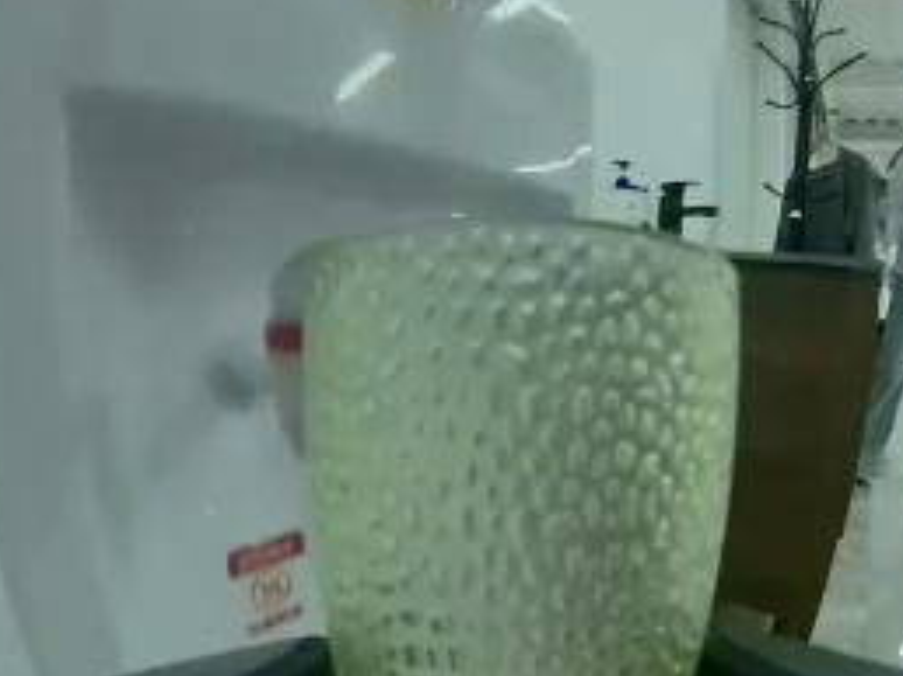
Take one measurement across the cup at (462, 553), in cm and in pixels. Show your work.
Real size ≈ 5.7 cm
Edges: (316, 553), (719, 553)
Size in pixels = 719 − 316 = 403 px
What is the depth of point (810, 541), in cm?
70.9
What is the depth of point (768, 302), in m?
0.682
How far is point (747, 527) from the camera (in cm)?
76.9
